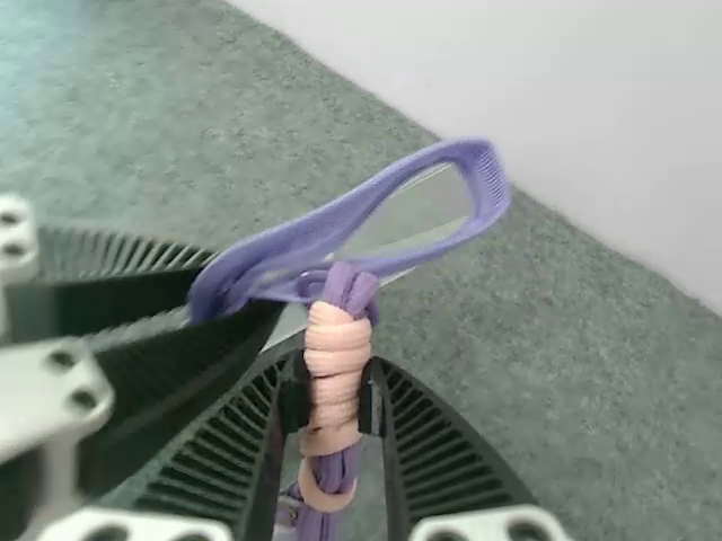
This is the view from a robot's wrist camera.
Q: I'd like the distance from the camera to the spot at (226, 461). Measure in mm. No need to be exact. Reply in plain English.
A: Around 89 millimeters.
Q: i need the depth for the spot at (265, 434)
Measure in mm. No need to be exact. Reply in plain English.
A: It's roughly 97 millimeters from the lens.
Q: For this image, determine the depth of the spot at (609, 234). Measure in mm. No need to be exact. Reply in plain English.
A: 453 millimeters, roughly.
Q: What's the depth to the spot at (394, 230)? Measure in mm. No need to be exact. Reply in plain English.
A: It's roughly 409 millimeters from the lens.
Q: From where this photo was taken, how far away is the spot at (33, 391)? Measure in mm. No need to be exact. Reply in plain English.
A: The depth is 97 millimeters.
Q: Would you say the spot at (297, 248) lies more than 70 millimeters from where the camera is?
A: Yes.
